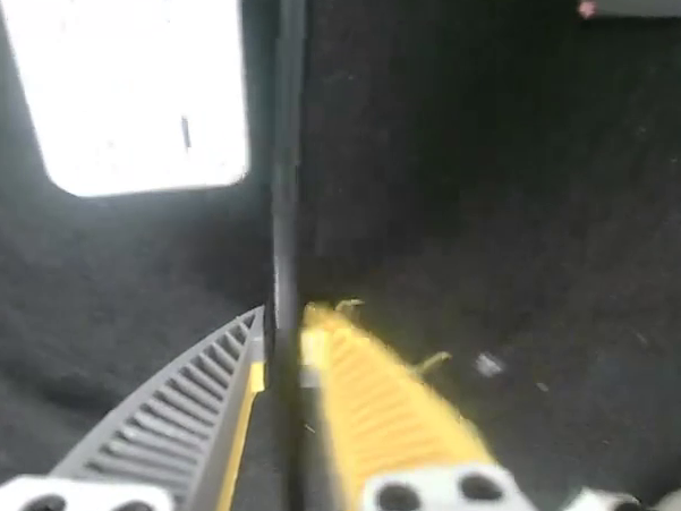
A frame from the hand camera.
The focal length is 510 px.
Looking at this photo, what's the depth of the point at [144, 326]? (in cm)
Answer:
11.2 centimetres
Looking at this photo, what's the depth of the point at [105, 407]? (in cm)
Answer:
12.4 centimetres
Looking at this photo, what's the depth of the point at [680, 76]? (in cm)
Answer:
10.6 centimetres
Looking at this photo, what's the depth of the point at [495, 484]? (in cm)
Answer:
7.5 centimetres
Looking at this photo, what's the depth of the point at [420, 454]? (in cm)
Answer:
8.4 centimetres
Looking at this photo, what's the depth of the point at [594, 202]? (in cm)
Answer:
11.9 centimetres
